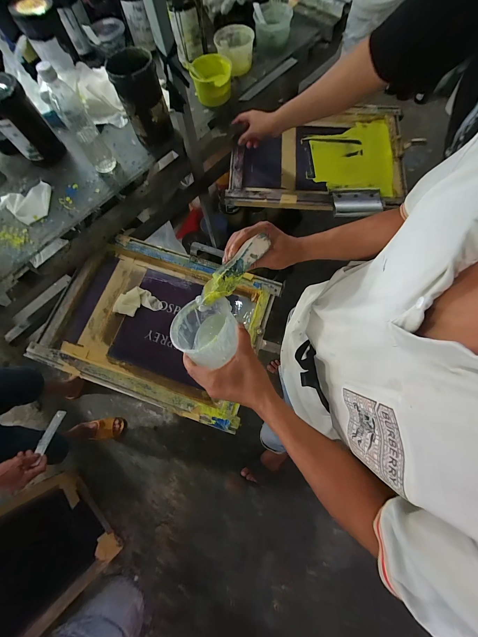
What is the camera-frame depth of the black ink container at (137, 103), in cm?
61.3
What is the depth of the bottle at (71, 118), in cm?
57.7
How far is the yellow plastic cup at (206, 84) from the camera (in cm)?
68.4
